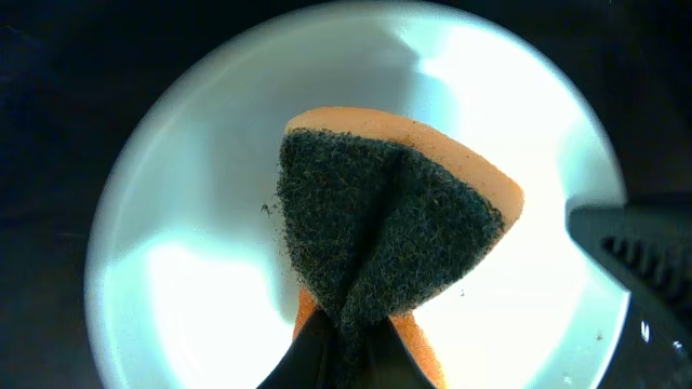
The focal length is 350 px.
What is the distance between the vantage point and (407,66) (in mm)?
138

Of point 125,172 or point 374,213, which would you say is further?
point 125,172

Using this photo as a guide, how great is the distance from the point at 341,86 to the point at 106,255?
10.7 centimetres

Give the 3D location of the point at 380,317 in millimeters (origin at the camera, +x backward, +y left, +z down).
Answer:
(-79, -7, 27)

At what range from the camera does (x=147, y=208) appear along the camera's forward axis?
0.128 meters

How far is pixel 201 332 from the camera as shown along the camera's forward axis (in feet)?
0.444

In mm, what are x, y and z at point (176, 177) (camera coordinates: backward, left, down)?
(-129, 64, -7)

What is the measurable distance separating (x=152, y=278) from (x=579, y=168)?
178mm

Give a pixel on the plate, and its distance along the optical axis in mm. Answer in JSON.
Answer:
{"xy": [195, 282], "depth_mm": 133}

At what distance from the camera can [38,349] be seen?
0.417ft

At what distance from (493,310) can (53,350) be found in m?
0.176

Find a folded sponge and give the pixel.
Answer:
(390, 216)

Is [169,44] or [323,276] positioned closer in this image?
[323,276]

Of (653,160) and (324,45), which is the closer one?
(324,45)

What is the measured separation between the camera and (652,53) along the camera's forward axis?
5.86 inches

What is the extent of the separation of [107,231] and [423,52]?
0.445ft

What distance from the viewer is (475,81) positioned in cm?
14.1

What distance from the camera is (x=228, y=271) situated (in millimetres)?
135

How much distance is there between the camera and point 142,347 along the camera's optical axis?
0.432ft
